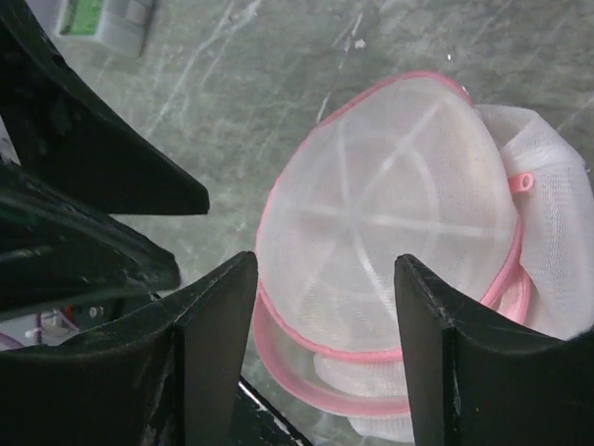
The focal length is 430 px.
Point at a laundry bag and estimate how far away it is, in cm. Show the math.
Location: (431, 176)
Edge pixels: (258, 349), (572, 148)
Span in pixels = sqrt((572 - 258)**2 + (349 - 148)**2) = 373 px
Physical span ~ 18.5 cm
Distance = focal length * physical span / span in pixels = 430 * 18.5 / 373 = 21.3 cm
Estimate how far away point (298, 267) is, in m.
0.239
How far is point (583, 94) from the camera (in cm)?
21.4
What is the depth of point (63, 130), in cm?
16.9
